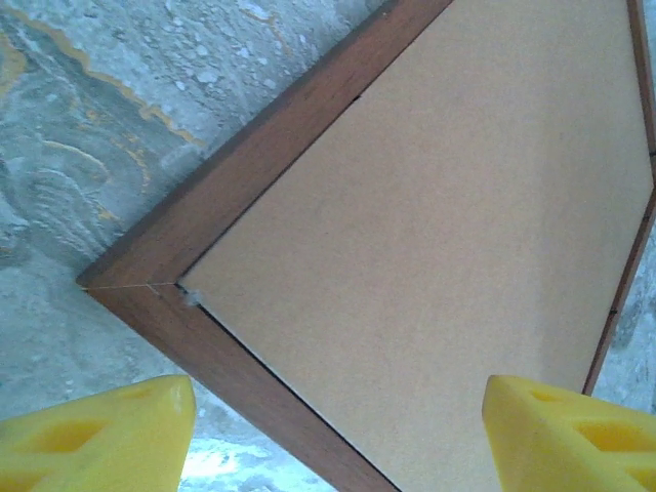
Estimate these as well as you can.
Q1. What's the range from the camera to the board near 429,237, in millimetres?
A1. The board near 429,237 sits about 187 millimetres away.

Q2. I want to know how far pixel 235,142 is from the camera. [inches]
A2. Close to 5.0 inches.

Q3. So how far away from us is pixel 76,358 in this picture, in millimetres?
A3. It's 106 millimetres away.

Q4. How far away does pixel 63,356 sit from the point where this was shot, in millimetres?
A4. Depth: 104 millimetres.

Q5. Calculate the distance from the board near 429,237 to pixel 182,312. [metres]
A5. Best guess: 0.116 metres.

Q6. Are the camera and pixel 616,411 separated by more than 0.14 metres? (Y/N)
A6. N

